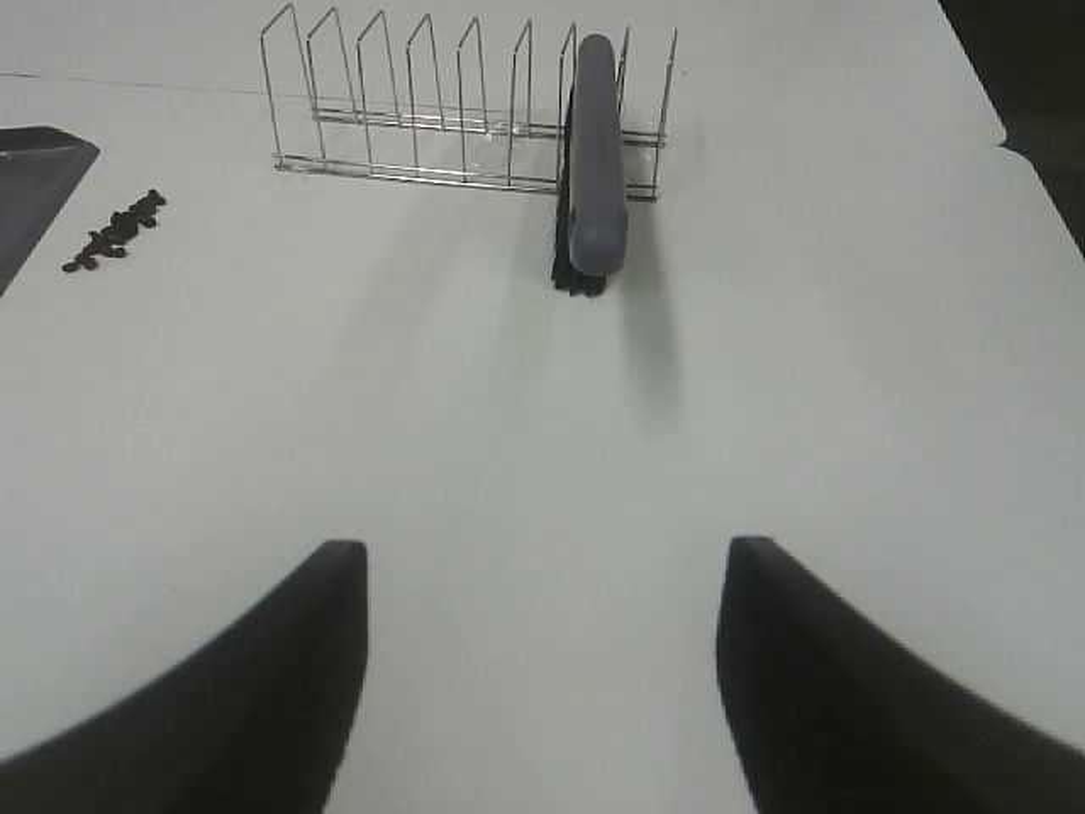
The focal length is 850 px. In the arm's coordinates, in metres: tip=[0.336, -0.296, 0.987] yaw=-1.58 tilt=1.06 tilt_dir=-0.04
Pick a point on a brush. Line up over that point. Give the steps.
Brush: at (592, 153)
Going straight down, the gripper lands: below the picture
Gap right in the picture ≈ 0.040 m
Gap up in the picture ≈ 0.315 m
Picture right, in the arm's axes = (cos(yaw), sin(yaw)) = (cos(-1.58), sin(-1.58)) = (-0.009, -1.000)
Picture up, in the arm's axes = (-sin(yaw), cos(yaw)) = (1.000, -0.009)
Move = gap right × picture right + gap up × picture up = 0.040 × (-0.009, -1.000) + 0.315 × (1.000, -0.009) = (0.315, -0.043) m
New position = tip + move = (0.336, -0.296) + (0.315, -0.043) = (0.651, -0.339) m
Length of the move = √(0.315² + (-0.043)²) = 0.318 m
Lined up before the move (within 0.02 m)? 0.318 ≥ 0.02, so no
